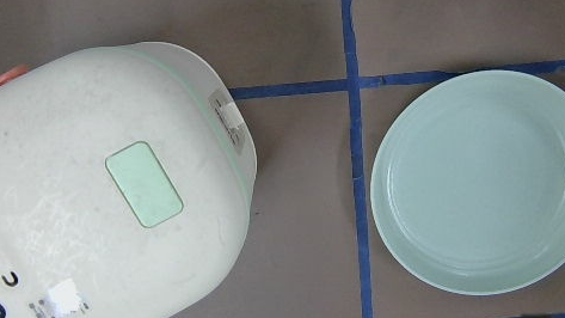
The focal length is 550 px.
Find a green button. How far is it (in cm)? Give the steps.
Position in the image: (134, 167)
Edges: (123, 149), (165, 219)
Apparent span = √((165 − 123)² + (219 − 149)²) = 82 px
Physical span ≈ 4.4 cm
Distance = focal length × physical span / apparent span = 550 × 4.4 / 82 = 29.5 cm
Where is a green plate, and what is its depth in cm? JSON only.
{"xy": [490, 171], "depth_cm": 49.2}
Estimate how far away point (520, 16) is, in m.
0.470
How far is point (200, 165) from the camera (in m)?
0.304
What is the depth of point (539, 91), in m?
0.464
